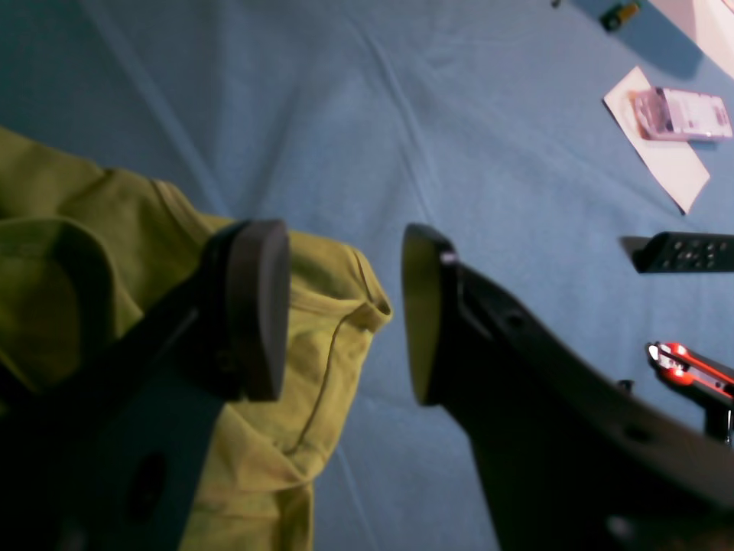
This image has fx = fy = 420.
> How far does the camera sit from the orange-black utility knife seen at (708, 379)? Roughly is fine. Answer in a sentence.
The estimated depth of the orange-black utility knife seen at (708, 379) from the camera is 15in.
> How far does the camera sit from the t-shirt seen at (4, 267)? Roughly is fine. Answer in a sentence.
The estimated depth of the t-shirt seen at (4, 267) from the camera is 6in.
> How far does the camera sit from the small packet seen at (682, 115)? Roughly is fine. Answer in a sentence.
The estimated depth of the small packet seen at (682, 115) from the camera is 17in.
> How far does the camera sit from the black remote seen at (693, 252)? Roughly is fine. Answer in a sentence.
The estimated depth of the black remote seen at (693, 252) from the camera is 16in.
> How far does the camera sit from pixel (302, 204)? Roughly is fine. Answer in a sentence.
The estimated depth of pixel (302, 204) from the camera is 10in.
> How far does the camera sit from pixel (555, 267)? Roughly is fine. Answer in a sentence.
The estimated depth of pixel (555, 267) from the camera is 13in.
